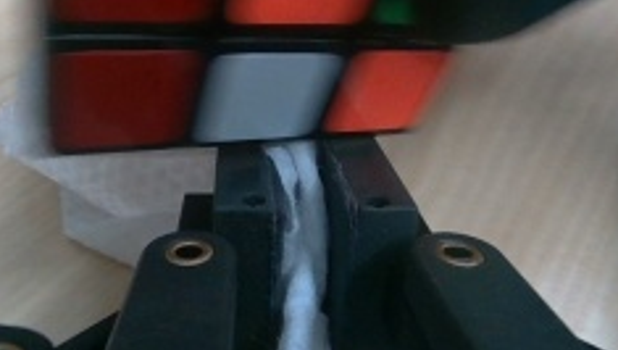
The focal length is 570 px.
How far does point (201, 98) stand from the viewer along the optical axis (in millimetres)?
59

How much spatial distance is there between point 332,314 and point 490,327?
33 millimetres

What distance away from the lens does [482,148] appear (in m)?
0.18

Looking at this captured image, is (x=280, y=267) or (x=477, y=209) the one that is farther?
(x=477, y=209)

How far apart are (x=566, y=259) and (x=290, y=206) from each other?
0.10 m

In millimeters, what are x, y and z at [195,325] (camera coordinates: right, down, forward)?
(-14, 18, 68)

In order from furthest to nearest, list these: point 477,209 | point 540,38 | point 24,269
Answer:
point 540,38
point 477,209
point 24,269

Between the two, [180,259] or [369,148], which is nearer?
[180,259]

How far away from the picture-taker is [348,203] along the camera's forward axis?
92 mm

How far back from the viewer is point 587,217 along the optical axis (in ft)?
0.59

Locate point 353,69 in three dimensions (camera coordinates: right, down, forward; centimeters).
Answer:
(0.5, -1.2, 6.5)

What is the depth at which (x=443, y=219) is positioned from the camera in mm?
165

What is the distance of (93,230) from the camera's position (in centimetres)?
13.0

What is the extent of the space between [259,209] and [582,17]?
0.652 feet

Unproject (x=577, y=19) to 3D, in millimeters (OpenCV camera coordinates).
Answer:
(104, -61, 234)

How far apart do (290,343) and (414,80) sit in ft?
0.16

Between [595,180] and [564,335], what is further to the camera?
[595,180]

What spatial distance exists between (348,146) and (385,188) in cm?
1.5

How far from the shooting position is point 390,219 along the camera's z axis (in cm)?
9.0

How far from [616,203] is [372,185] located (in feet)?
0.40

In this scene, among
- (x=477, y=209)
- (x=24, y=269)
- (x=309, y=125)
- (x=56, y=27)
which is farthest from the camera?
(x=477, y=209)

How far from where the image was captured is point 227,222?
88mm

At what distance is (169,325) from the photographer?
2.68 inches
